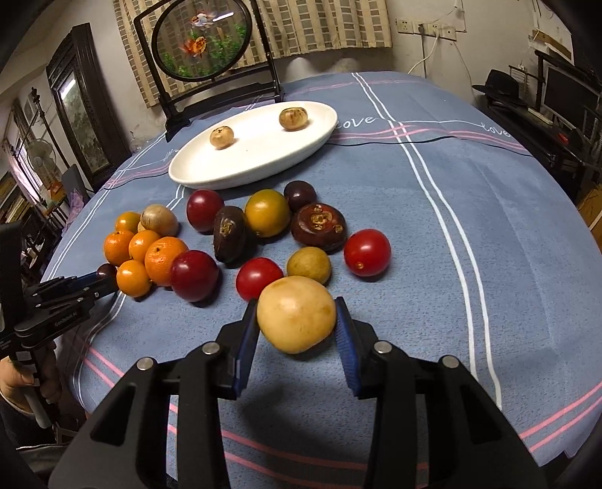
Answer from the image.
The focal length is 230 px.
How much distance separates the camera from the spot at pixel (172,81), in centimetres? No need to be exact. 93 cm.
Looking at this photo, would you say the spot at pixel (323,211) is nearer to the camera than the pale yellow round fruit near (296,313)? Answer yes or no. No.
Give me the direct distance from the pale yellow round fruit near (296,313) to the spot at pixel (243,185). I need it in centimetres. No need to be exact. 20 cm.
